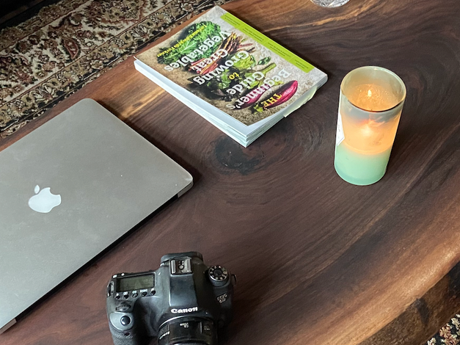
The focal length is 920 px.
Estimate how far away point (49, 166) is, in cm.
118.1
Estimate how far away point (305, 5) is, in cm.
139.4
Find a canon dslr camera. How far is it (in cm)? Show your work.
Pixel: (172, 313)
Endpoints: (107, 317), (231, 310)
Span in the image = sqrt((231 - 107)^2 + (317 - 310)^2) = 124 px
Physical span ≈ 13.7 cm
Depth = focal length * physical span / span in the image = 920 * 13.7 / 124 = 101.6 cm
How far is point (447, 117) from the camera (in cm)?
126.7
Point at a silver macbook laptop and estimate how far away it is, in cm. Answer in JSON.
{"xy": [37, 213], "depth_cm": 114.0}
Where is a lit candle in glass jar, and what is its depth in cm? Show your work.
Pixel: (367, 122)
Endpoints: (356, 183), (378, 67)
Span in the image = sqrt((378 - 356)^2 + (183 - 67)^2) = 118 px
Physical span ≈ 14.5 cm
Depth = focal length * physical span / span in the image = 920 * 14.5 / 118 = 113.1 cm
